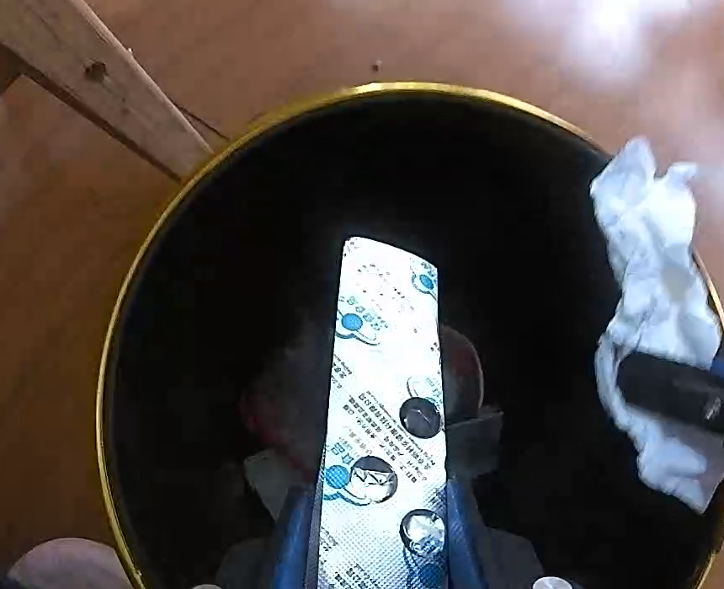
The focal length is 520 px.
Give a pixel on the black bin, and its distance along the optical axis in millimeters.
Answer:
(134, 328), 157 millimeters

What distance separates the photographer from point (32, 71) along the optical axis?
0.607ft

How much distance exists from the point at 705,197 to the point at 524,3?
1.153 feet

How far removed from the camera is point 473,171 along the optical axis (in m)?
0.222

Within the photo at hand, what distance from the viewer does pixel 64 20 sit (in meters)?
0.179

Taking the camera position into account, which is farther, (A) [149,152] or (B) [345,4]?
(B) [345,4]

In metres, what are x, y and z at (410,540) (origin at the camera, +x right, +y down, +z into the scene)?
(0.011, 0.056, 0.108)

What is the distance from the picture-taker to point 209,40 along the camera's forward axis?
20.07 inches

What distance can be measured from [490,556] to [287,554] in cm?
3.8

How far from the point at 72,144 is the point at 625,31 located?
0.744 metres

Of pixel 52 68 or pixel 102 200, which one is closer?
pixel 52 68

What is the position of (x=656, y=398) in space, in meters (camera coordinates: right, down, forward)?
(0.091, 0.030, 0.139)

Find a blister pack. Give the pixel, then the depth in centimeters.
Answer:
(386, 429), 12.4 centimeters

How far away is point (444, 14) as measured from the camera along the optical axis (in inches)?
22.51

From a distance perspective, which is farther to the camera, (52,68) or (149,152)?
(149,152)

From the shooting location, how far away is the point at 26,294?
0.431 meters

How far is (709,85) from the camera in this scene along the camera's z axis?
2.100 feet

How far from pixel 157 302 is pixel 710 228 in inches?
25.59

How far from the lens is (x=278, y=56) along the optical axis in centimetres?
51.5
